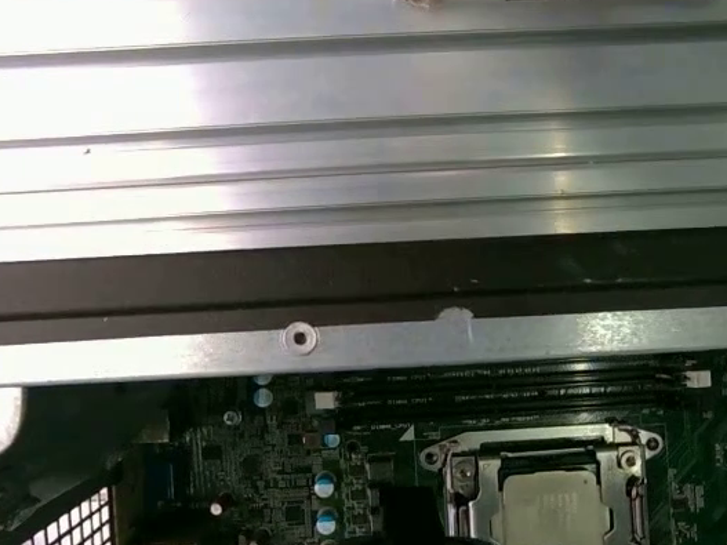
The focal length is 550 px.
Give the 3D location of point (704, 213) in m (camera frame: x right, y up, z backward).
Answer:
(0.169, 0.029, -0.266)

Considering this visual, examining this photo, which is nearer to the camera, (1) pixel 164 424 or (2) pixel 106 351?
(2) pixel 106 351

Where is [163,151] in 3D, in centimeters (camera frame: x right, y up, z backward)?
(-9.3, 5.6, -25.9)

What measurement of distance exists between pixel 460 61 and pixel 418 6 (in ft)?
0.105

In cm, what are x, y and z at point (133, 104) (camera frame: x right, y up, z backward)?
(-10.7, 7.8, -25.8)

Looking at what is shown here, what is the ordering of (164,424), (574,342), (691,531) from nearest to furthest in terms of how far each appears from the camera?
(574,342) < (164,424) < (691,531)

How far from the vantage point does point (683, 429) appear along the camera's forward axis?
0.225 meters

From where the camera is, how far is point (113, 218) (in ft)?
0.840

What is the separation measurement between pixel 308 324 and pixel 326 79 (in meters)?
0.207

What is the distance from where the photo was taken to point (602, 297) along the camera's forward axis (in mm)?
80

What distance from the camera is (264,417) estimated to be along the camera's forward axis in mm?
226

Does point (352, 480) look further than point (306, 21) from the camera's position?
No

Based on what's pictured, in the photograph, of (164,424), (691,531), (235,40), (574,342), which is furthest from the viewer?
(235,40)

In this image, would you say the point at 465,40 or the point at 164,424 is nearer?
the point at 164,424

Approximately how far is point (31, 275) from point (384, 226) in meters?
0.194

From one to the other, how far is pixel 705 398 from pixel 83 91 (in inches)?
12.20

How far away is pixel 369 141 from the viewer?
263 millimetres

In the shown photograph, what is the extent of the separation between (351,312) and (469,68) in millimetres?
215

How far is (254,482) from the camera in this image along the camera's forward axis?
0.224 metres

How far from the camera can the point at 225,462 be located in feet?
0.738

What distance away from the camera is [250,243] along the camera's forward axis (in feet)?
0.859

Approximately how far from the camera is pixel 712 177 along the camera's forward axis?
0.266 metres

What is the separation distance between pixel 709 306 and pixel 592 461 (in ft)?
0.536
